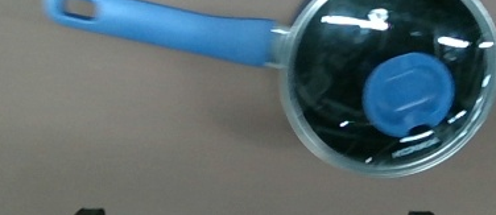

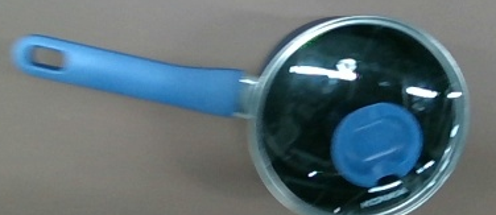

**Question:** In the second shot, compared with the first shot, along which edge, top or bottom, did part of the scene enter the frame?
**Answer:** top

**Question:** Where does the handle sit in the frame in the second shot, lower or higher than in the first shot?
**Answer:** lower

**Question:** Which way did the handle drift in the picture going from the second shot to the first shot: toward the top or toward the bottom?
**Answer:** toward the top

